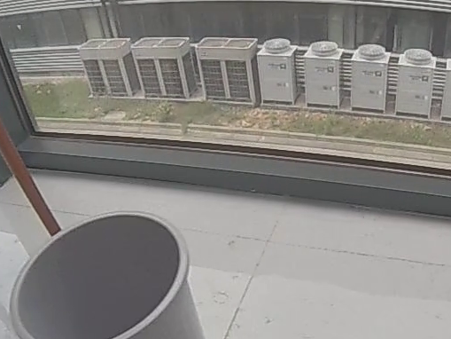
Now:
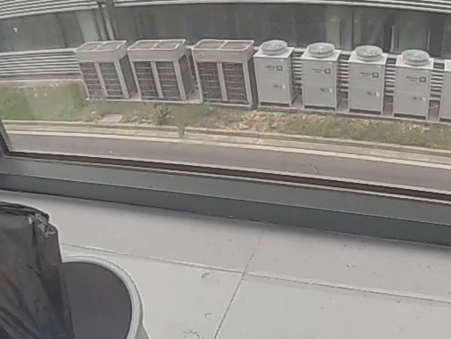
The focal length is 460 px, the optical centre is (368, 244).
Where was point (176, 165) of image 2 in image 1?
[202, 144]
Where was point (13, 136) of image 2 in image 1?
[37, 117]
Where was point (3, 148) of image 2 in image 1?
[29, 128]
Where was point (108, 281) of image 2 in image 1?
[153, 233]
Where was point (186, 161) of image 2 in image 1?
[211, 140]
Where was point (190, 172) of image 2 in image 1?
[215, 150]
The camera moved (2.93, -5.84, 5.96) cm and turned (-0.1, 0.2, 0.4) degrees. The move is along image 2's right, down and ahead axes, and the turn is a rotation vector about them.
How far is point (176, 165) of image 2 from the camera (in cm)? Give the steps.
Match in image 1: (202, 144)
Lens distortion: too large to triangulate
Depth ~ 96.2 cm
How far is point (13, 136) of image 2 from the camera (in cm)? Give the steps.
Match in image 1: (37, 117)
Lens distortion: too large to triangulate
Depth ~ 97.5 cm
